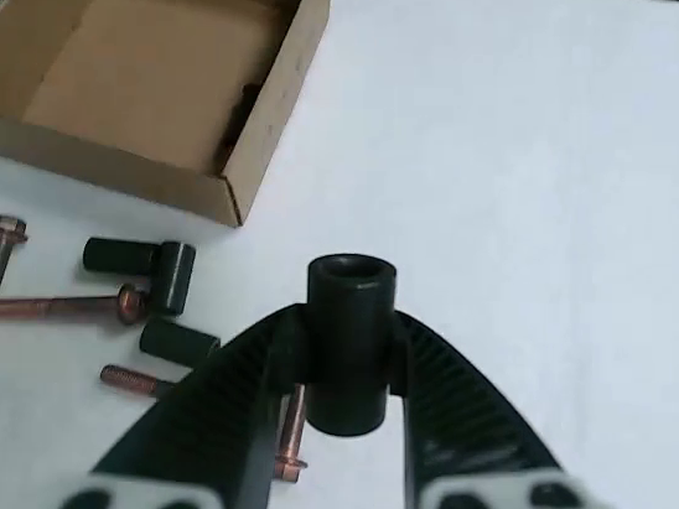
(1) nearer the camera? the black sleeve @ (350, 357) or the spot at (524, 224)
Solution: black sleeve @ (350, 357)
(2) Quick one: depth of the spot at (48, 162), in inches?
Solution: 12.1
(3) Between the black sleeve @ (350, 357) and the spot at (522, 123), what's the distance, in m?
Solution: 0.265
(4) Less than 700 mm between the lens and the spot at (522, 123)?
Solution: Yes
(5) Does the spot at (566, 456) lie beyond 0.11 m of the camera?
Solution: Yes
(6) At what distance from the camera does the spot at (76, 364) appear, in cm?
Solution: 27.8
